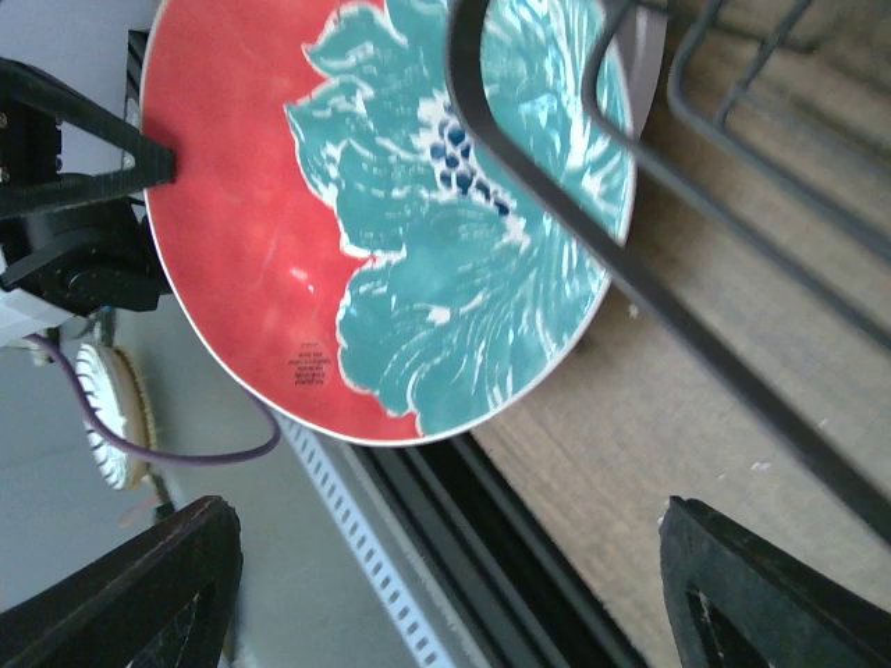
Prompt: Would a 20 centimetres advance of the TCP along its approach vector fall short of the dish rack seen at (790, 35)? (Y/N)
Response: N

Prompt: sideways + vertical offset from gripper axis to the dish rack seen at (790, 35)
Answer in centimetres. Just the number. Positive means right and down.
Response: [9.9, -8.4]

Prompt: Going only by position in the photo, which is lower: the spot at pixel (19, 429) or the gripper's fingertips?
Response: the gripper's fingertips

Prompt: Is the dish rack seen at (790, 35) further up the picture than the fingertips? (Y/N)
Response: Y

